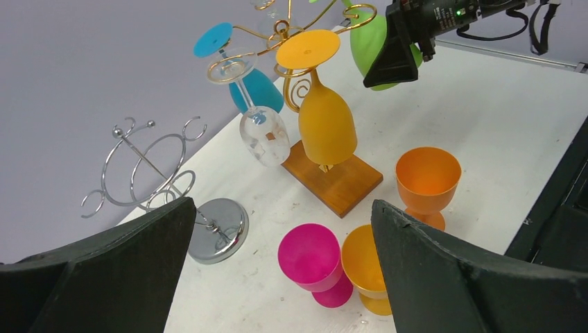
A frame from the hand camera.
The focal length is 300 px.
What is the direct line distance between the surface at (x=98, y=137) and the surface at (x=560, y=268)? No need to be exact. Write numbers in words.
eight hundred sixty-five millimetres
depth from camera for the surface at (x=430, y=313)
No need to be exact. Write numbers in words.
eighty-five millimetres
farther from camera: the surface at (x=246, y=193) than the surface at (x=560, y=268)?
yes
I'm trying to tell which is farther from the camera, the surface at (x=528, y=168) or the surface at (x=98, y=137).
the surface at (x=98, y=137)
Camera distance of the surface at (x=541, y=134)? No need to be exact. Write numbers in words.
five hundred sixty-nine millimetres
Depth estimate for the surface at (x=300, y=275), please. No need to be exact. Write numbers in words.
four hundred forty-six millimetres
